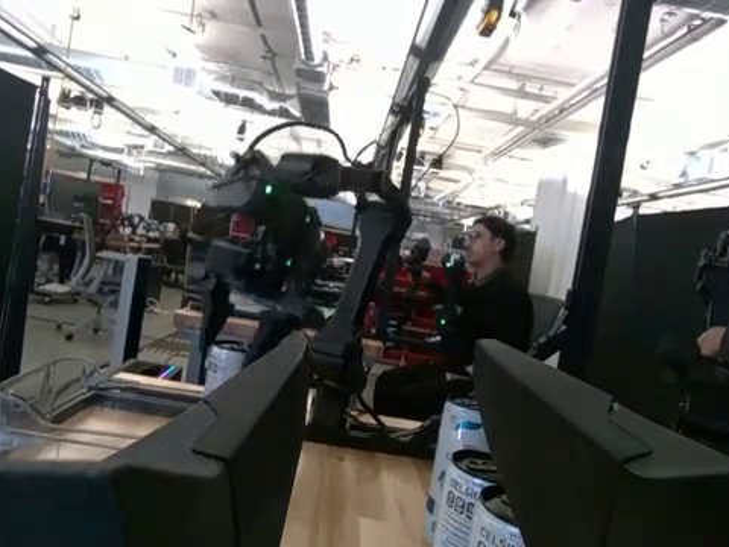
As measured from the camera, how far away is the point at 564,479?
0.071 m

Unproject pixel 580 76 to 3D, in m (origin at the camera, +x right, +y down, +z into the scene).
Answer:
(1.779, -1.619, 4.077)

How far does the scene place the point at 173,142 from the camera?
501.7 centimetres

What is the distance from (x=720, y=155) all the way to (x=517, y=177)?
5.706 feet

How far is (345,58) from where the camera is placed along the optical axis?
4.126 meters

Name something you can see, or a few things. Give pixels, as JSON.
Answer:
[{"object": "person", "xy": [486, 310]}]

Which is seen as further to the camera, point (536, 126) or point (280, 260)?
point (536, 126)

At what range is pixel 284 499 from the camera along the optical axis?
85mm

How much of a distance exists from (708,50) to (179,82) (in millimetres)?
4385

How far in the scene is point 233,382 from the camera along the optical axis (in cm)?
8.2

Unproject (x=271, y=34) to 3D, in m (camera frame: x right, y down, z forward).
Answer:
(-0.789, -2.016, 4.134)

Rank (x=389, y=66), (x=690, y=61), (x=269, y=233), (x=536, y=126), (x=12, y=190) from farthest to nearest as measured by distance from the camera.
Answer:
(x=536, y=126), (x=389, y=66), (x=690, y=61), (x=12, y=190), (x=269, y=233)

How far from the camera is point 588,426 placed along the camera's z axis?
0.220 ft

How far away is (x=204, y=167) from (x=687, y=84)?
14.217 feet

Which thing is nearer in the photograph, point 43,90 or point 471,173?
point 43,90

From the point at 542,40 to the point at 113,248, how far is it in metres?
4.285

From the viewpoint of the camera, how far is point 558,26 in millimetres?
3452

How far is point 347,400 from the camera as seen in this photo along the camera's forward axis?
77.2 centimetres
